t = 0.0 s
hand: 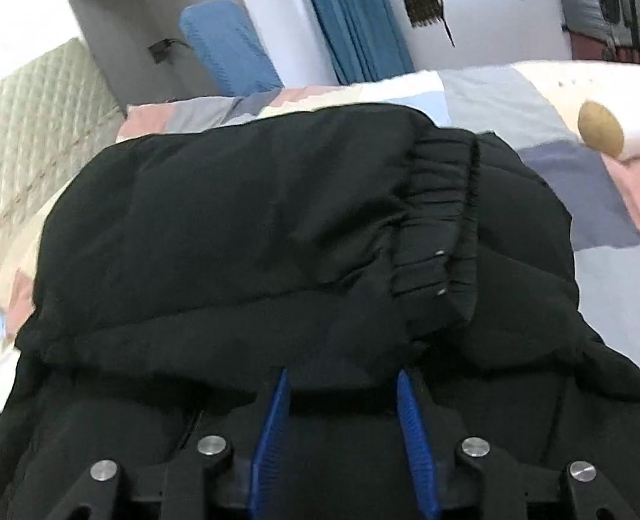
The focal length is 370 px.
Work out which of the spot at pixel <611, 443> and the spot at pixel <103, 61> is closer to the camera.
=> The spot at pixel <611, 443>.
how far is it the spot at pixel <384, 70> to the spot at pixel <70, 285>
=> Approx. 207.4 centimeters.
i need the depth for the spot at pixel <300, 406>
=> Approx. 19.5 centimeters.
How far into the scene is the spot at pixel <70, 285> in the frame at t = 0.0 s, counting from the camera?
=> Approx. 22.2 centimeters.
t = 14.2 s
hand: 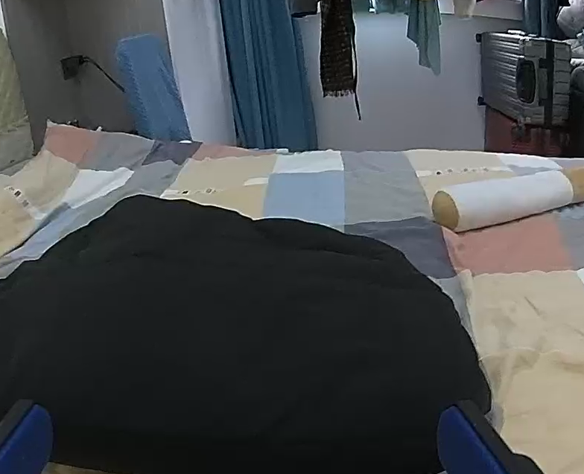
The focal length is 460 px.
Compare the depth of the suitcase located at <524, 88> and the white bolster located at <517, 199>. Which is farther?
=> The suitcase.
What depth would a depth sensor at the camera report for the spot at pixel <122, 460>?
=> Approx. 32.8 centimeters.
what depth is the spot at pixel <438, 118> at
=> Approx. 248.3 centimeters.
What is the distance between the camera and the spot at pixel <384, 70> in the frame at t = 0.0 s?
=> Approx. 189.1 centimeters.
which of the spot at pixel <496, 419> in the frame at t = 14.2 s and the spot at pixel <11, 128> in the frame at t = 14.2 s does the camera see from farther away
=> The spot at pixel <11, 128> in the frame at t = 14.2 s.
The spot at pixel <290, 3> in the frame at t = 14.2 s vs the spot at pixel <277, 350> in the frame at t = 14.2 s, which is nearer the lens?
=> The spot at pixel <277, 350> in the frame at t = 14.2 s.
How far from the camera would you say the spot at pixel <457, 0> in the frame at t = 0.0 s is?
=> Approx. 156.9 centimeters.
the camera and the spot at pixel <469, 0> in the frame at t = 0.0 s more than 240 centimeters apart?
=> No.
